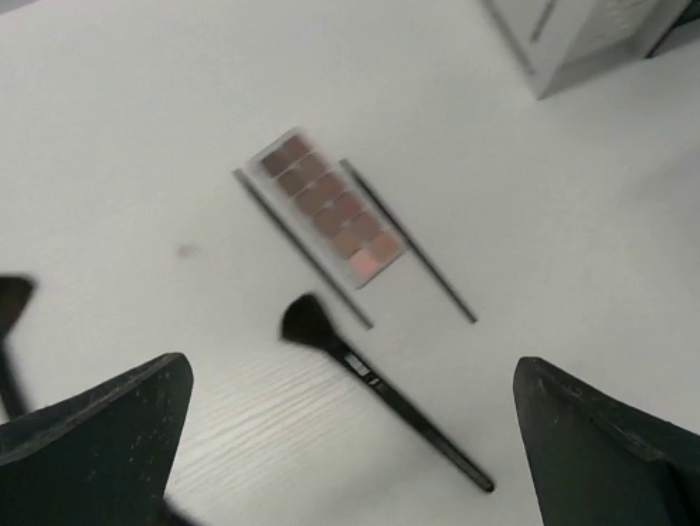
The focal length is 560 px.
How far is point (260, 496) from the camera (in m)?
0.38
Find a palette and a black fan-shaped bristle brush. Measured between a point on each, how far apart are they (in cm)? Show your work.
Palette: pixel (308, 187), depth ~ 42.8 cm
Black fan-shaped bristle brush: pixel (308, 325), depth ~ 39.9 cm
Difference across the image ~ 10.5 cm
Depth difference = 42.8 - 39.9 = 2.9 cm
Total distance = sqrt(difference across the image**2 + depth difference**2) = sqrt(10.5**2 + 2.9**2) = 10.9 cm
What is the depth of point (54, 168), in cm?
42.6
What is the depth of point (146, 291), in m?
0.41
